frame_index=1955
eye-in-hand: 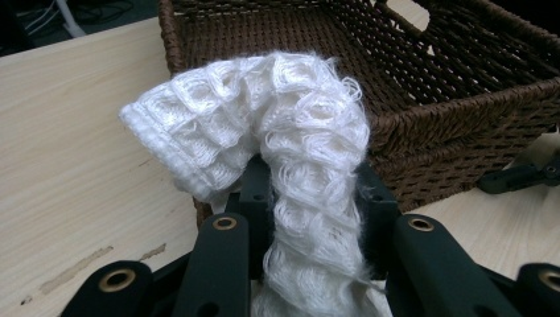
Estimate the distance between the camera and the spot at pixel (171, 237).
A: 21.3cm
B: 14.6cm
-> A
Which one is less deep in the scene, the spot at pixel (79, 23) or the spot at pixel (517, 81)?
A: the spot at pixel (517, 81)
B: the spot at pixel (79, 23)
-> A
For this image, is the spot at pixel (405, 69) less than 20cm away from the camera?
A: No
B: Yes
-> A
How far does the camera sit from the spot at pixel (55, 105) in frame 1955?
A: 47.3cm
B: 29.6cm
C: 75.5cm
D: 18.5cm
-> B
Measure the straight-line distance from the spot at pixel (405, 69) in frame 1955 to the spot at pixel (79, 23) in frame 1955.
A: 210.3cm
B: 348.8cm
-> A
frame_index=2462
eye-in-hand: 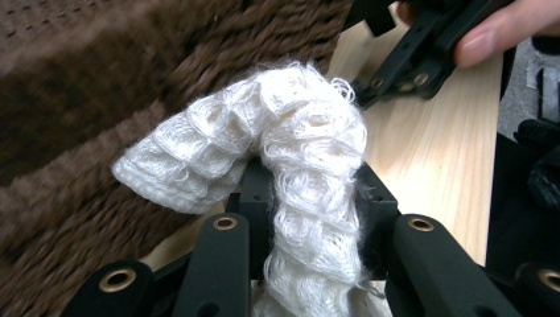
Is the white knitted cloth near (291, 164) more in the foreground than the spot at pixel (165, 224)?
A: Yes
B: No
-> A
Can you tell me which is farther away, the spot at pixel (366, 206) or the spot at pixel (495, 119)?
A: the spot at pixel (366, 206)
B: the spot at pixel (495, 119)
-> B
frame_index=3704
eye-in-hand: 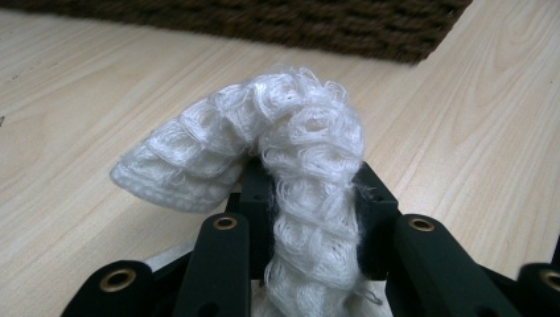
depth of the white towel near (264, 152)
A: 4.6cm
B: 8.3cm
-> B
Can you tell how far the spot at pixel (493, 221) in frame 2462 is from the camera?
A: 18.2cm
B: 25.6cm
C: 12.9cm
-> B
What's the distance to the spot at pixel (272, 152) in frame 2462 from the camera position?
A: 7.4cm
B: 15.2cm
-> A
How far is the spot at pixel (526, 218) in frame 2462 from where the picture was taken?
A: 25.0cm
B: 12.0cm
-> A
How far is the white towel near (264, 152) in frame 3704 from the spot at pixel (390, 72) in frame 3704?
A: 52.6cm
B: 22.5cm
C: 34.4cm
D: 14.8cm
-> D
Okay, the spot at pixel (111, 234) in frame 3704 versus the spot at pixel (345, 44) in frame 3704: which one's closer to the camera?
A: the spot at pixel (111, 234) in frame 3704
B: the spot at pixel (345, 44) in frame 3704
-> A
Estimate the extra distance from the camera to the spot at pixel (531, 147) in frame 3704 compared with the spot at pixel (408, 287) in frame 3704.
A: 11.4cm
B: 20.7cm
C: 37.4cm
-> A
